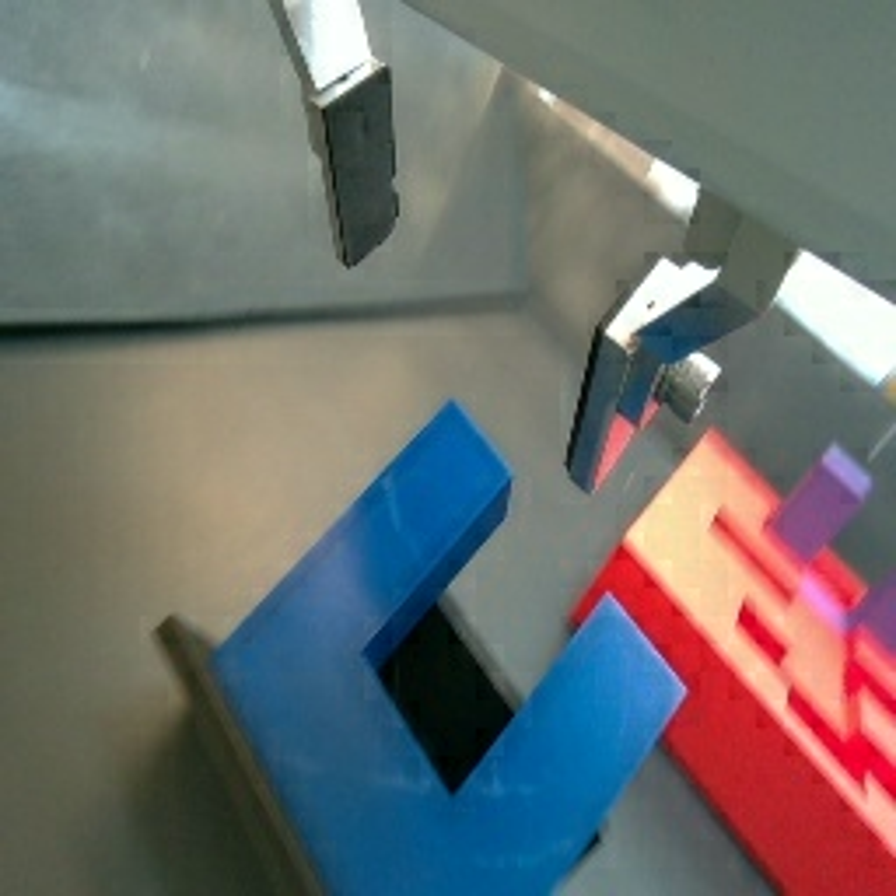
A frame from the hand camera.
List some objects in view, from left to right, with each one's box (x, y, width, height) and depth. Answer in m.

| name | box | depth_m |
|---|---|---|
| blue U-shaped block | [210, 402, 472, 494] | 0.146 |
| red puzzle board | [574, 434, 322, 462] | 0.251 |
| purple block | [770, 444, 102, 116] | 0.363 |
| purple block | [854, 570, 42, 84] | 0.358 |

